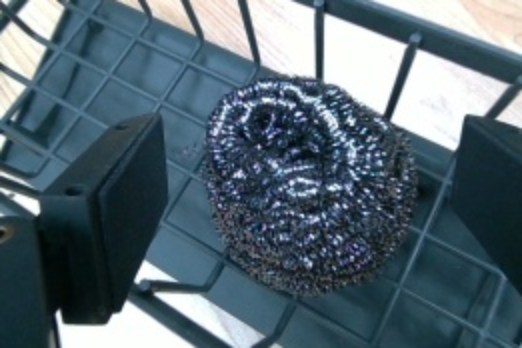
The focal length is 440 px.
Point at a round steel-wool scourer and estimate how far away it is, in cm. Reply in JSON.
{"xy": [313, 169], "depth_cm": 10.0}
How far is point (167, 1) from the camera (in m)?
0.25
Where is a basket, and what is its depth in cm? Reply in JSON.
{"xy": [71, 43], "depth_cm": 20.0}
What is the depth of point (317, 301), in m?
0.17
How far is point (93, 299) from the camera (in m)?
0.07
